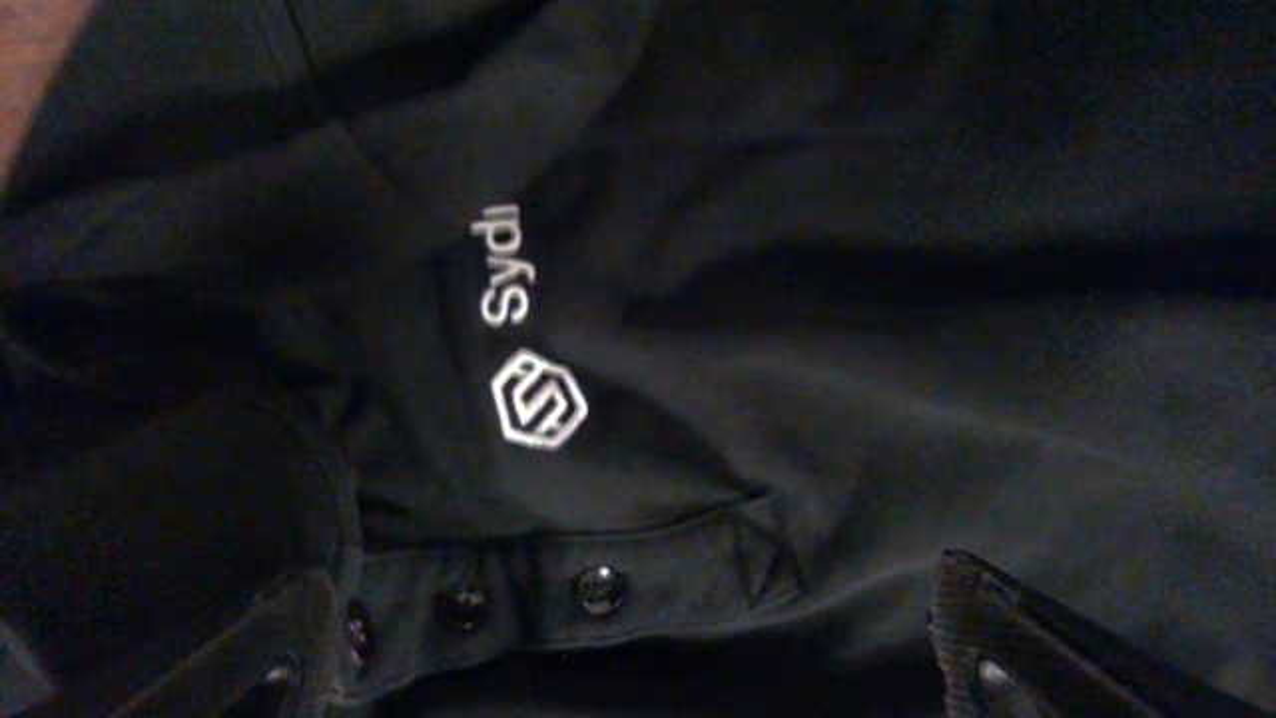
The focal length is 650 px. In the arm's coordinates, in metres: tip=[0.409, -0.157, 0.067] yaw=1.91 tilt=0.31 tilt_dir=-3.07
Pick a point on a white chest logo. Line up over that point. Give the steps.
White chest logo: pixel (533, 399)
Where the gripper would land: (613, 450)
Gap right in the image ≈ -0.020 m
Gap up in the image ≈ 0.013 m
Image right, in the arm's axes = (cos(yaw), sin(yaw)) = (cos(1.91), sin(1.91)) = (-0.333, 0.943)
Image up, in the arm's axes = (-sin(yaw), cos(yaw)) = (-0.943, -0.333)
Move = gap right × image right + gap up × image up = -0.020 × (-0.333, 0.943) + 0.013 × (-0.943, -0.333) = (-0.006, -0.023) m
New position = tip + move = (0.409, -0.157) + (-0.006, -0.023) = (0.403, -0.180) m
Distance to move = √((-0.006)² + (-0.023)²) = 0.024 m
Already lined up (within 0.02 m)? 0.024 ≥ 0.02, so no
